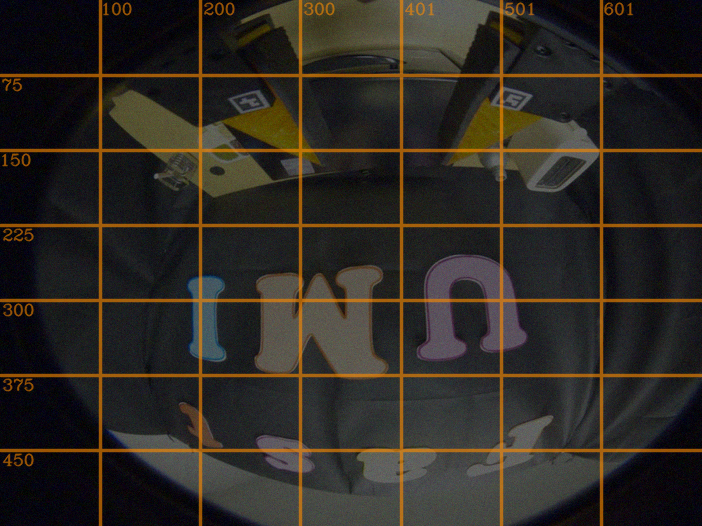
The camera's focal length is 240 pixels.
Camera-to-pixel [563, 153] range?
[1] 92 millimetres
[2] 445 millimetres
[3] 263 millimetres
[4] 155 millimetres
[3] 263 millimetres

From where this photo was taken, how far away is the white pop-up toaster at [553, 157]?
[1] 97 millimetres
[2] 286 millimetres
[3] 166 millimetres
[2] 286 millimetres

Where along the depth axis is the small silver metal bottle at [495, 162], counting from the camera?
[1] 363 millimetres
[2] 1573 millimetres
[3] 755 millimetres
[1] 363 millimetres

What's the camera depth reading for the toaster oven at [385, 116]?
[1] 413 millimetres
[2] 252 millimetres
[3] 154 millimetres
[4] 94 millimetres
[2] 252 millimetres

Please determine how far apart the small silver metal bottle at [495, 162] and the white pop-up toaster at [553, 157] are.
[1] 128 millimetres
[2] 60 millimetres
[1] 128 millimetres

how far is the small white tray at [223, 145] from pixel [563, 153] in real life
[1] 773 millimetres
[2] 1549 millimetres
[1] 773 millimetres

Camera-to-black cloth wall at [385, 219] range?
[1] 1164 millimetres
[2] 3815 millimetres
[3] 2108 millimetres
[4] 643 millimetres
[4] 643 millimetres

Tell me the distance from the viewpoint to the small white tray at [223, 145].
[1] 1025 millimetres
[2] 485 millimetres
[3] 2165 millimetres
[2] 485 millimetres

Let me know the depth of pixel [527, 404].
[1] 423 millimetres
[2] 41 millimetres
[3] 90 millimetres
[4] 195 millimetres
[1] 423 millimetres

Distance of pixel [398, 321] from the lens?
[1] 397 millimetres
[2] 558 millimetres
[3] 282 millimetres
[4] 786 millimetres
[2] 558 millimetres

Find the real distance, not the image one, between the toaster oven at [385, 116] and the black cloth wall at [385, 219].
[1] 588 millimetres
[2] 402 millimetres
[2] 402 millimetres

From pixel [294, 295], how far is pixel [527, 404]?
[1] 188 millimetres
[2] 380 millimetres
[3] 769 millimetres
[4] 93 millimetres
[3] 769 millimetres

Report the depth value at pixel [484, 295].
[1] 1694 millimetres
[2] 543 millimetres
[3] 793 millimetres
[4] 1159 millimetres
[2] 543 millimetres

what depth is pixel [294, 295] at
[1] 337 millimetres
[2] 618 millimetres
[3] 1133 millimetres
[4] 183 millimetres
[2] 618 millimetres

